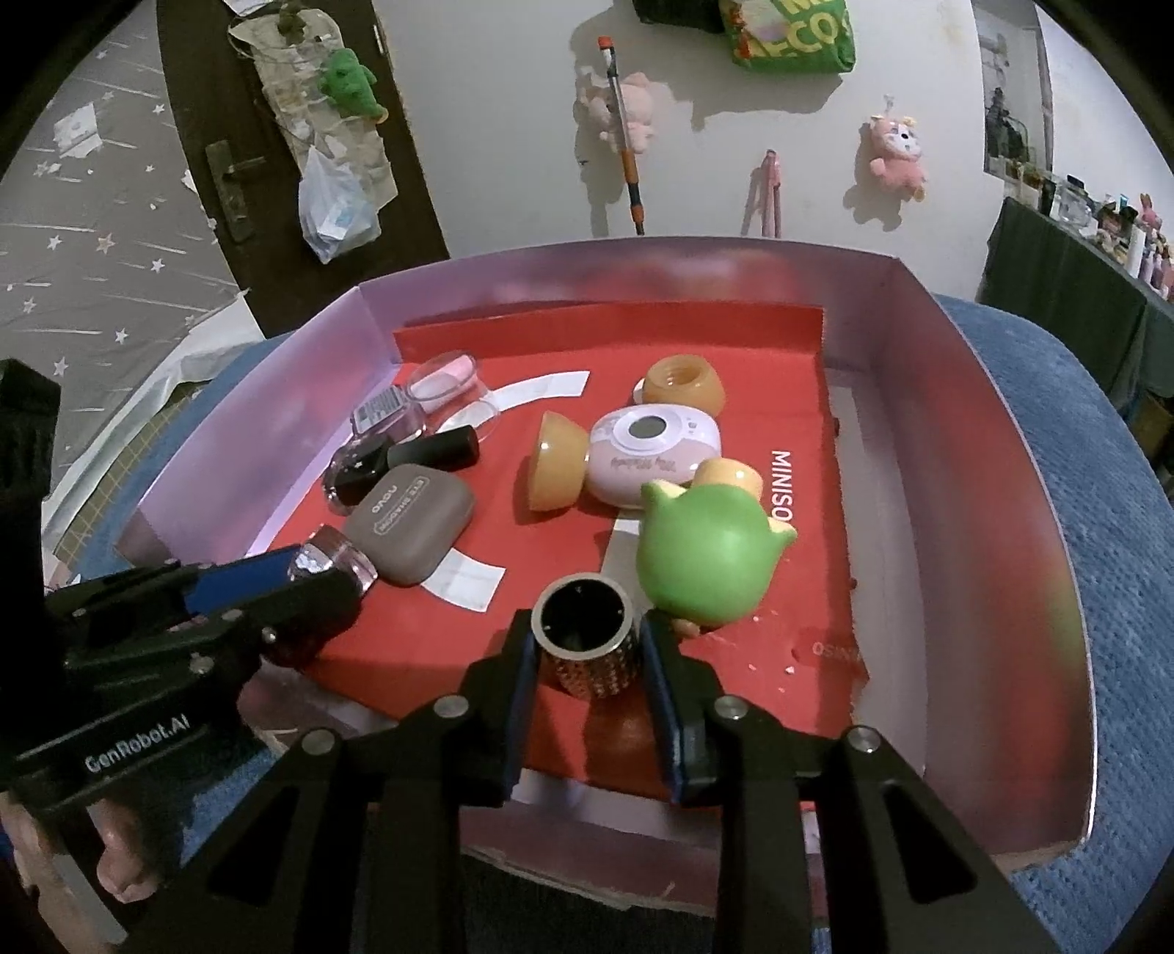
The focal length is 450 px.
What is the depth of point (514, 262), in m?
0.213
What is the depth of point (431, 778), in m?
0.059
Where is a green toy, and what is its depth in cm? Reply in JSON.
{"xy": [711, 548], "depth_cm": 11.0}
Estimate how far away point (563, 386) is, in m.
0.227
